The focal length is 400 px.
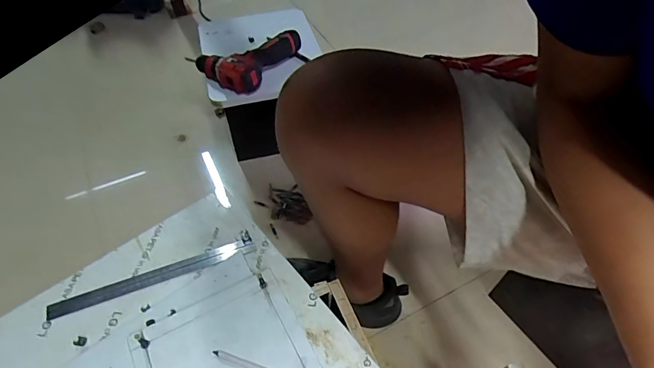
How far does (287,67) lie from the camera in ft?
2.824

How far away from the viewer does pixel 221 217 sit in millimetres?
658

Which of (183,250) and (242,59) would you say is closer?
(183,250)

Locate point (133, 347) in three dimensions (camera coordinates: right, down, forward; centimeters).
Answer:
(-24.6, 20.6, 50.7)

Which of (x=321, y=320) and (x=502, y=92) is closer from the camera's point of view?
(x=502, y=92)

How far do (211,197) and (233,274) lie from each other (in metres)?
0.154

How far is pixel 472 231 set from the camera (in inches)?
17.18

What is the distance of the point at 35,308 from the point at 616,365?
2.795 feet

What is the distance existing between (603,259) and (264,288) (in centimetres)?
39.5

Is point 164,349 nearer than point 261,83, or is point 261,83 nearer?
point 164,349

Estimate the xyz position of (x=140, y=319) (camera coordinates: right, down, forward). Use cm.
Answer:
(-25.1, 18.3, 54.0)

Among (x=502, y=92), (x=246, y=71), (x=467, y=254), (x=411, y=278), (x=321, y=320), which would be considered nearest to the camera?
(x=502, y=92)

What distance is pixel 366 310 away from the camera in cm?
71.9

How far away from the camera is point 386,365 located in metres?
0.728

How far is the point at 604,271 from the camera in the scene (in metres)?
0.318

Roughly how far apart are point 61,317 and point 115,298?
0.236 ft

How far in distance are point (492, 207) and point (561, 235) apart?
3.17 inches

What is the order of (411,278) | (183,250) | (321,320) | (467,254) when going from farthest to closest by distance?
(411,278) → (183,250) → (321,320) → (467,254)

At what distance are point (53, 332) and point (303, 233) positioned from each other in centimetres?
48.3

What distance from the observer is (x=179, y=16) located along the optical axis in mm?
1217

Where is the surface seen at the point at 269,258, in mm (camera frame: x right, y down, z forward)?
(-90, 117, 626)

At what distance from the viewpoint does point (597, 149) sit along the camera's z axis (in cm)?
32.7

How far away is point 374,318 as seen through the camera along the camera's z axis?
73.3 cm
